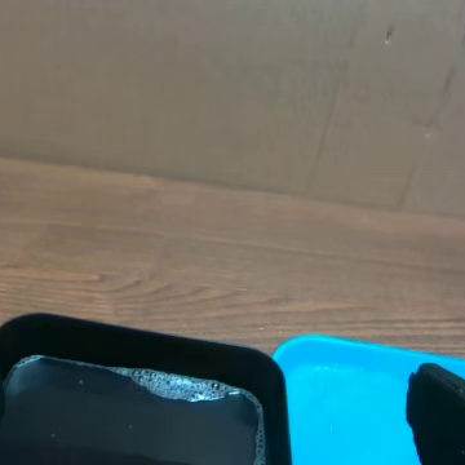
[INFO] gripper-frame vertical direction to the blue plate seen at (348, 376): down
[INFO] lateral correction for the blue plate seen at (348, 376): right
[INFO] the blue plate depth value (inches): 12.9
